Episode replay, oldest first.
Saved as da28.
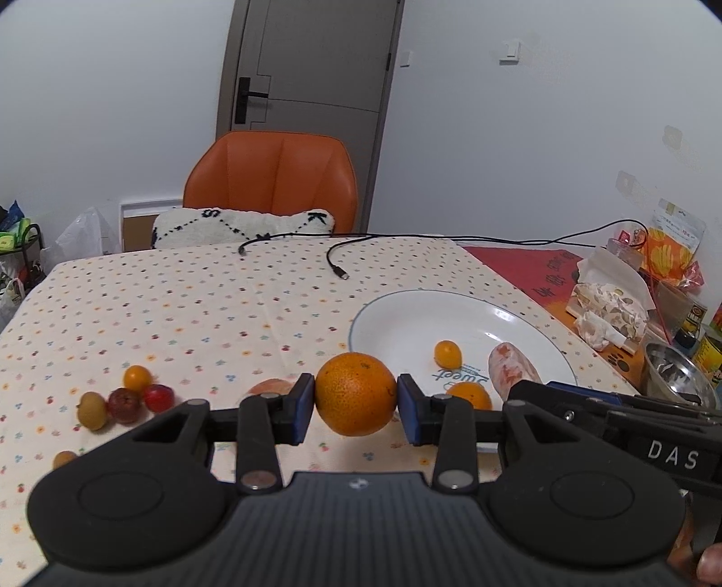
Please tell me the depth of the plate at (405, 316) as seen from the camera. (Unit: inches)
13 inches
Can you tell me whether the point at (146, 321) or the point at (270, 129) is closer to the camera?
the point at (146, 321)
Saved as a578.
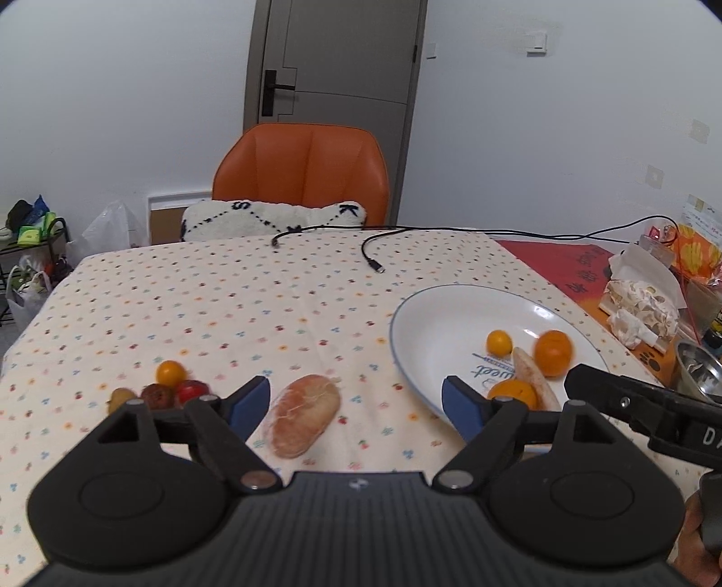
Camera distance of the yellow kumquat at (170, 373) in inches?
8 inches
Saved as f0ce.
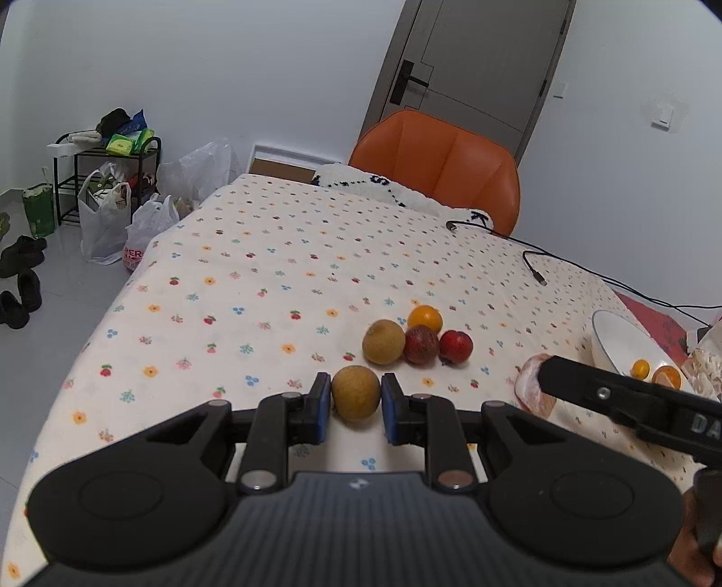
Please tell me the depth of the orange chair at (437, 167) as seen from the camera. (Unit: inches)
35 inches
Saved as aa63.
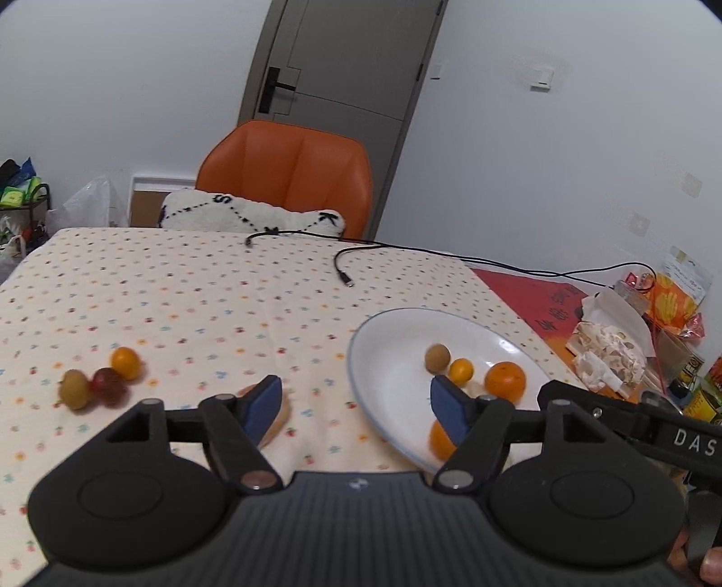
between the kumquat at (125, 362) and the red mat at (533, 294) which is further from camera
the red mat
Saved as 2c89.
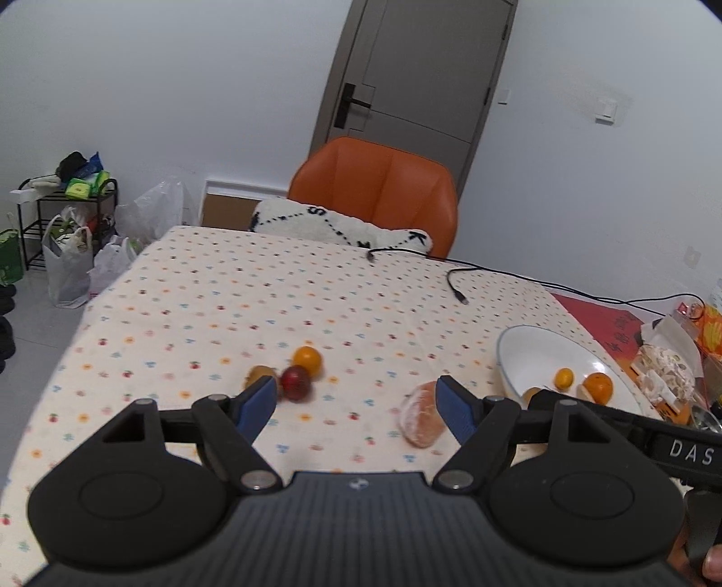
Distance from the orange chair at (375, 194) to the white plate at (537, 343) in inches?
28 inches
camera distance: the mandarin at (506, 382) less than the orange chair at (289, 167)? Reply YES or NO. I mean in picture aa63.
YES
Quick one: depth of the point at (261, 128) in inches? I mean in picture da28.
57 inches
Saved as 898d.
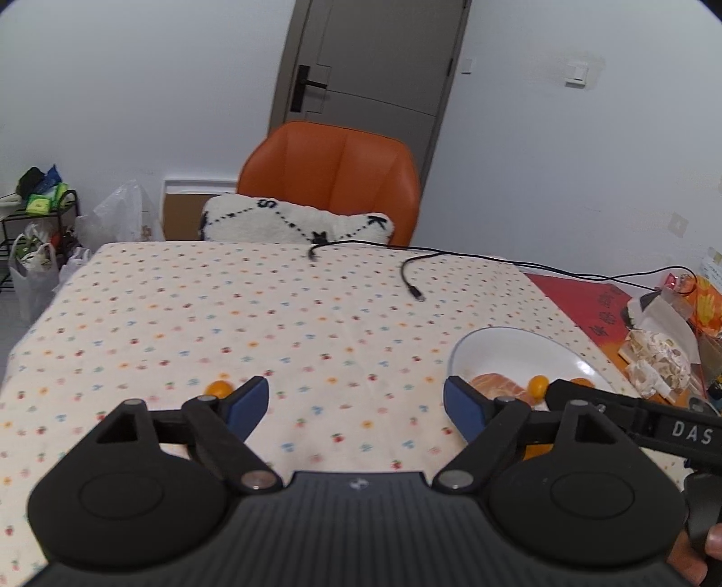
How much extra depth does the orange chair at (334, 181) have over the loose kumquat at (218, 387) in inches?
26 inches
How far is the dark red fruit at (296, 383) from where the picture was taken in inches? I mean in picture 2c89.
9 inches
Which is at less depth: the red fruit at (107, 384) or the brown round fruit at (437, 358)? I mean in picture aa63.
the red fruit
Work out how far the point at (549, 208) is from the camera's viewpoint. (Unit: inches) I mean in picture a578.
38 inches
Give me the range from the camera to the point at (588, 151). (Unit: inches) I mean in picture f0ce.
44 inches
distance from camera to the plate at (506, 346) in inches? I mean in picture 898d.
13 inches
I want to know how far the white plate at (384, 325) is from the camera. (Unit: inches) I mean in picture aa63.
12 inches
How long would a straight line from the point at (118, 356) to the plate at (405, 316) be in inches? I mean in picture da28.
11 inches
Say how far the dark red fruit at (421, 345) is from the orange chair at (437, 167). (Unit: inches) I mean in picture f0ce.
32 inches
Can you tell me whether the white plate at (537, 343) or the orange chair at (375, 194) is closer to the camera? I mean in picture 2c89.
the white plate
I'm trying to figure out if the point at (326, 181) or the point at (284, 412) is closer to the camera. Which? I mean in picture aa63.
the point at (284, 412)
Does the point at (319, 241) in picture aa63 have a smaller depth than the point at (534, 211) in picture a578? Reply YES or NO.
YES
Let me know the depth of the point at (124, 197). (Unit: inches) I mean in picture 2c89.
56 inches
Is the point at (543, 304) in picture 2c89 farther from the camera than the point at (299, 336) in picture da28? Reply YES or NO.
YES
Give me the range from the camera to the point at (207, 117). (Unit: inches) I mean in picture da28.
52 inches
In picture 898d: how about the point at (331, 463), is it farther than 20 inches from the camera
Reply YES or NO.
NO
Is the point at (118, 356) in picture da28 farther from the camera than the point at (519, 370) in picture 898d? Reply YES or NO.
NO
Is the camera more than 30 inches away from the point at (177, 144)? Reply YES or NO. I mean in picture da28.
YES
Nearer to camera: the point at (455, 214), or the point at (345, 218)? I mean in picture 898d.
the point at (345, 218)
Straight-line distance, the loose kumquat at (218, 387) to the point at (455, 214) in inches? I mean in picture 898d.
60 inches
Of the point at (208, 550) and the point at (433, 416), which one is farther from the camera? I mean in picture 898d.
the point at (433, 416)
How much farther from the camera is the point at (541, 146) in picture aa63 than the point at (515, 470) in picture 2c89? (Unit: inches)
35 inches
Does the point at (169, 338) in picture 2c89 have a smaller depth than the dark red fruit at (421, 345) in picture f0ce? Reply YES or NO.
NO
